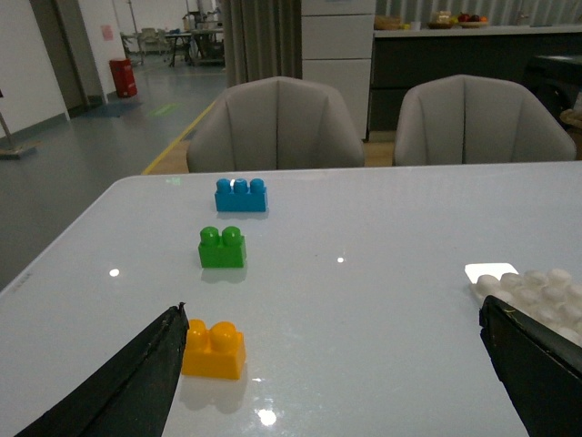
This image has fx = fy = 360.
Operator: Measure how much further back the spot at pixel (x=76, y=227) is relative to the spot at pixel (x=443, y=332). [centimeters] Leave out the unit.
Robot: 25.1
Operator: Along the viewing direction, how far away is the spot at pixel (x=233, y=242)? [centimeters] Leave out the unit.
Robot: 52.5
Operator: Tell me the distance from the viewpoint to the spot at pixel (x=545, y=288). [centimeters] Leave out the unit.
Robot: 45.0
Operator: What's the distance between the spot at pixel (x=76, y=227) and the spot at pixel (x=545, y=288)? [centimeters] Leave out the unit.
Robot: 76.1
Operator: Report the point-to-point distance between the spot at pixel (x=271, y=313) and the spot at pixel (x=505, y=135). [centimeters] Leave out the unit.
Robot: 89.6
